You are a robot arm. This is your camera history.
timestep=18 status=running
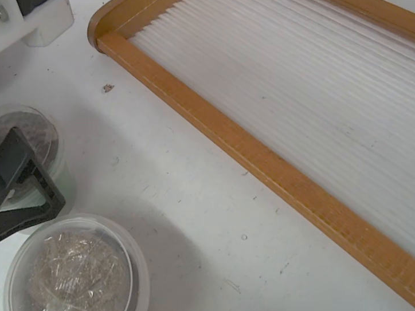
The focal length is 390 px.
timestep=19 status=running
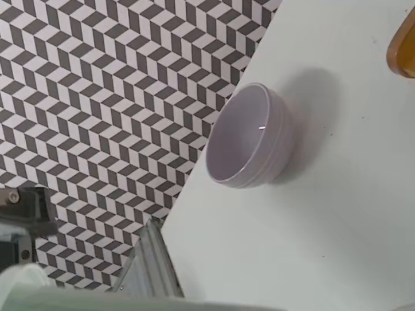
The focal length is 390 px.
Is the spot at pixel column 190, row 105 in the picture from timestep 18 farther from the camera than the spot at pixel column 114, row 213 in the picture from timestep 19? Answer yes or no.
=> no
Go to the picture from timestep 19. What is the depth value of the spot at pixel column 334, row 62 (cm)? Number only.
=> 44.8
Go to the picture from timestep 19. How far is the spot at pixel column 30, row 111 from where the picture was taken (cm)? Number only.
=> 57.5
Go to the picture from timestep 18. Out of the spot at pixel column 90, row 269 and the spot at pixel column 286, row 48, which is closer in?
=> spot at pixel column 90, row 269
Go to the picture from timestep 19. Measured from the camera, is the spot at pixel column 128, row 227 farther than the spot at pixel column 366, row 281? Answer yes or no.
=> yes
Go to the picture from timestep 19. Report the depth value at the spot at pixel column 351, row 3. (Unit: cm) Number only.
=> 45.7
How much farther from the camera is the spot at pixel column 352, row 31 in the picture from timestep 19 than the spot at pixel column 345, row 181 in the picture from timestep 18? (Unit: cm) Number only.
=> 15.2
